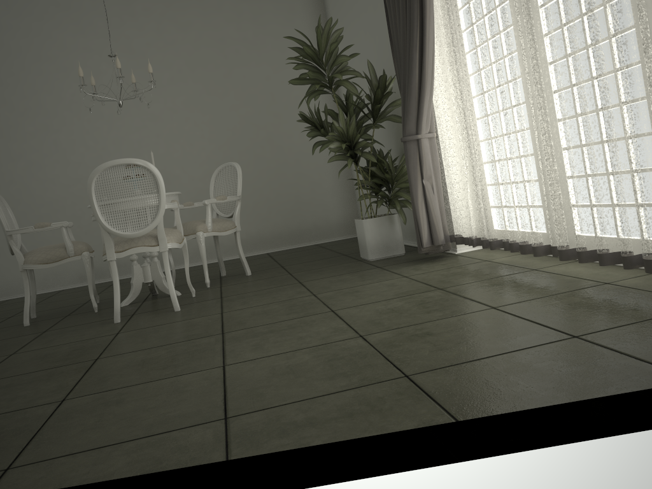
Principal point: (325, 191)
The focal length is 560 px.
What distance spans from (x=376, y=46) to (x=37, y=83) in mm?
4075

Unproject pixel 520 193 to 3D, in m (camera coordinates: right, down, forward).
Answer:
(1.11, 0.01, 3.20)

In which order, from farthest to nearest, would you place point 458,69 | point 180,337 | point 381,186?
point 381,186 → point 458,69 → point 180,337

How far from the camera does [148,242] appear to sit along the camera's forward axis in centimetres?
381

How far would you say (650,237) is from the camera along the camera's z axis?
7.38ft

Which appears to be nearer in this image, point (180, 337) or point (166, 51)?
point (180, 337)

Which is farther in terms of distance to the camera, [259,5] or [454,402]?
[259,5]

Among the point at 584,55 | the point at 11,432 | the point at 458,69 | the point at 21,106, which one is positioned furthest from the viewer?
the point at 21,106

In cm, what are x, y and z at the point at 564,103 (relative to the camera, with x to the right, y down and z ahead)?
(114, -42, 268)

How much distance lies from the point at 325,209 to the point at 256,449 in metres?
5.81

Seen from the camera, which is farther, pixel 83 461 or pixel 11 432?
pixel 11 432

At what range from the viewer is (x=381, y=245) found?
15.6ft

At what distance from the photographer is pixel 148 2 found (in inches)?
272

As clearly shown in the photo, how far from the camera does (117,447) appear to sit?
5.30 ft

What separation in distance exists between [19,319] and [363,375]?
3829mm

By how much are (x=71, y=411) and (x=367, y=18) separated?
4638 mm

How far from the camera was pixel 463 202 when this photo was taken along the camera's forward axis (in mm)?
3943

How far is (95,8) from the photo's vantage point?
6.80m

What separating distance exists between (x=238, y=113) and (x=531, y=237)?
4742mm

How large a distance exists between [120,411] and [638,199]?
2.12 metres

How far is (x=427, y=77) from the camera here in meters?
3.89

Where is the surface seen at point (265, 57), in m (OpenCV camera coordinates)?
(-0.77, -1.71, 7.17)

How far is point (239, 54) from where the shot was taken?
7108 millimetres
